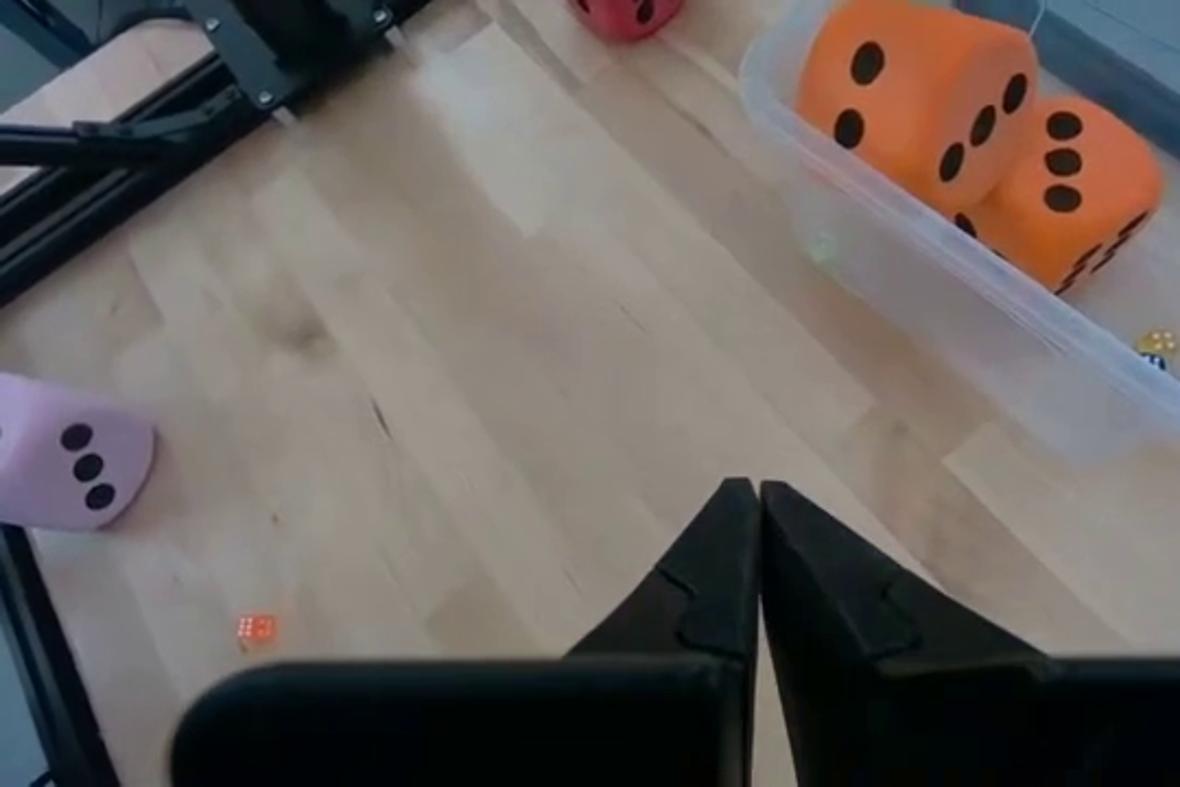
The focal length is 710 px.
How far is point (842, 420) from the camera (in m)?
0.406
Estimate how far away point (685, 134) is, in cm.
49.1
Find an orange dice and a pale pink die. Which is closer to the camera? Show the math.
Orange dice: at (921, 75), depth ~ 29.3 cm
Pale pink die: at (75, 440), depth ~ 41.2 cm
Depths: 29.3 < 41.2
Answer: orange dice
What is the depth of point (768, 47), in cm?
32.5
